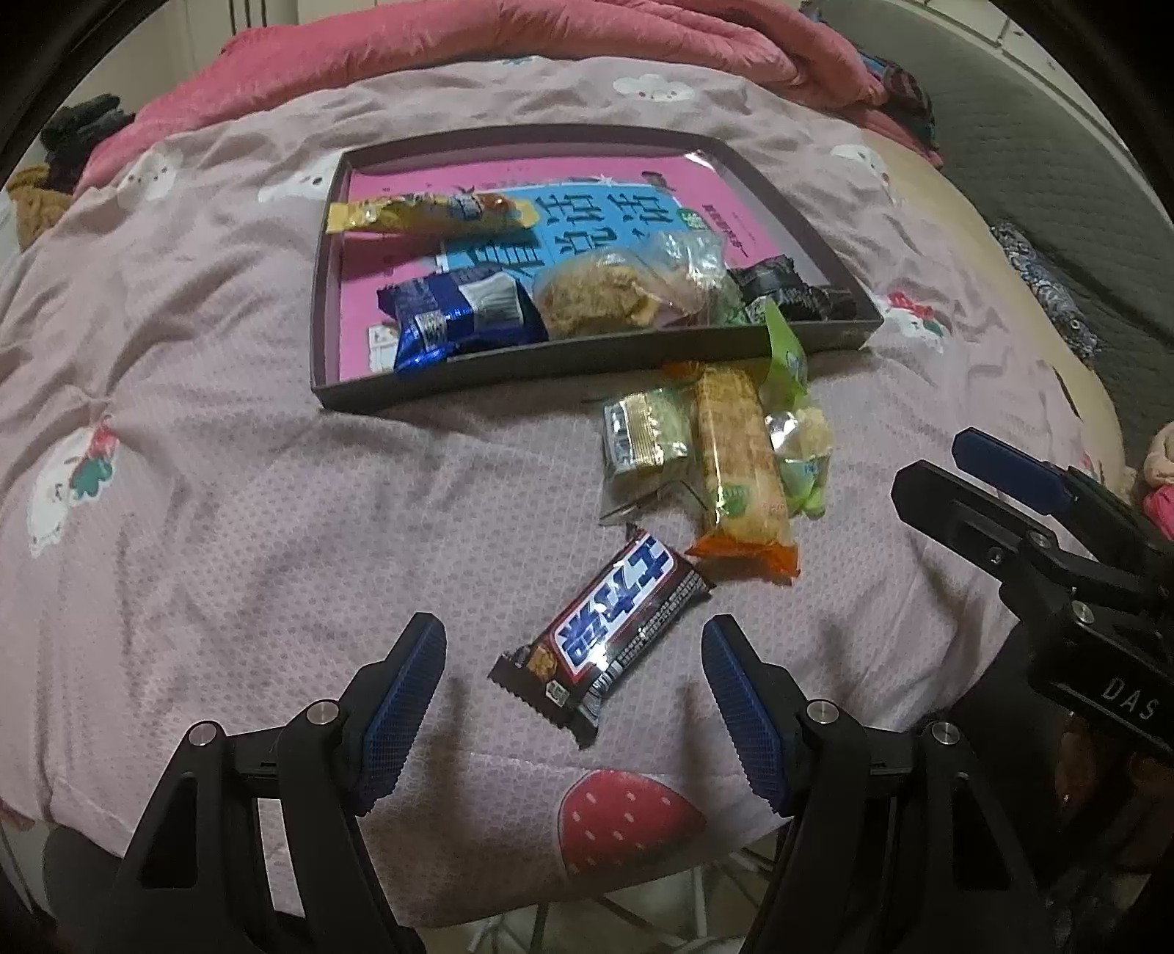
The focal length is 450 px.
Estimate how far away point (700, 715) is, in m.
0.146
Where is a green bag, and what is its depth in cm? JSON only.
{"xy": [797, 434], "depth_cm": 17.9}
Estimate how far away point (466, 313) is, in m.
0.155
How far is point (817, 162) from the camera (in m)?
0.329
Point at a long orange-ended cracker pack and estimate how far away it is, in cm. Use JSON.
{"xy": [738, 470], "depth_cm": 16.3}
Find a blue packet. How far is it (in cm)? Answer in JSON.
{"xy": [459, 316], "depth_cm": 15.4}
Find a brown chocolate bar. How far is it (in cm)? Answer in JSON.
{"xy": [606, 632], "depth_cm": 14.2}
